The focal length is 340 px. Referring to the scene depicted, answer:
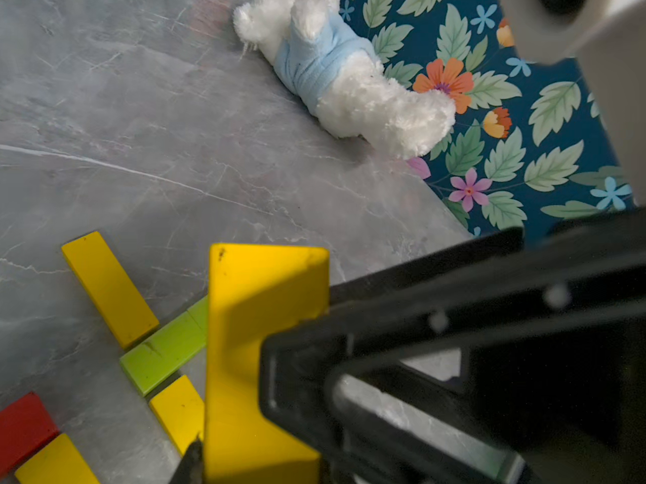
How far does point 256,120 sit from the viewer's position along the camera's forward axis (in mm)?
438

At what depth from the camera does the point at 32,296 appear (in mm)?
217

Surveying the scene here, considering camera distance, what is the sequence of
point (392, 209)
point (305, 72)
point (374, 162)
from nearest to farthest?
point (305, 72), point (392, 209), point (374, 162)

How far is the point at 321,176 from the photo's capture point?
0.45 metres

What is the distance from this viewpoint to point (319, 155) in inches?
18.28

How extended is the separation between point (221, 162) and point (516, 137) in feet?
1.36

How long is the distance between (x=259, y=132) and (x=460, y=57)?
302 millimetres

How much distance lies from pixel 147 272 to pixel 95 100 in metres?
0.20

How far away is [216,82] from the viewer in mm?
439

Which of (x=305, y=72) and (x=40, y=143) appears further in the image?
(x=305, y=72)

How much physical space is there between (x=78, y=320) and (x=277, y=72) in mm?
396

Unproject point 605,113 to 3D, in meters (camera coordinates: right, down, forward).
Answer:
(0.053, -0.023, 0.078)

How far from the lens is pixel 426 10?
522 millimetres

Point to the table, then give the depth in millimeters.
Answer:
[7,117], 274 millimeters

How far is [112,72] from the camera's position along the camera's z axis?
0.36m

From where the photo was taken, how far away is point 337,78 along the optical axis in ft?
1.38

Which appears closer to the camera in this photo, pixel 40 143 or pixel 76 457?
pixel 76 457

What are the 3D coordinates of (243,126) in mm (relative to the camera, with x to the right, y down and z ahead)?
(-102, -135, 422)
